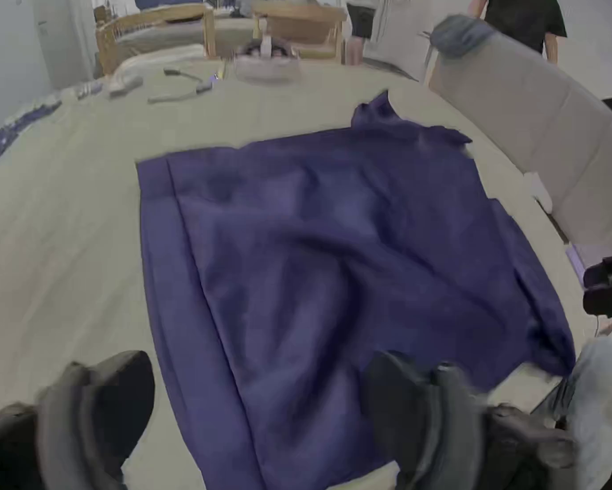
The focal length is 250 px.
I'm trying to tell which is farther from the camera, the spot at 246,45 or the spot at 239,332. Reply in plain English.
The farther one is the spot at 246,45.
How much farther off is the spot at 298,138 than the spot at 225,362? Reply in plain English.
I'd say 8.3 in.
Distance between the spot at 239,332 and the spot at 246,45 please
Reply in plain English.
33.4 in
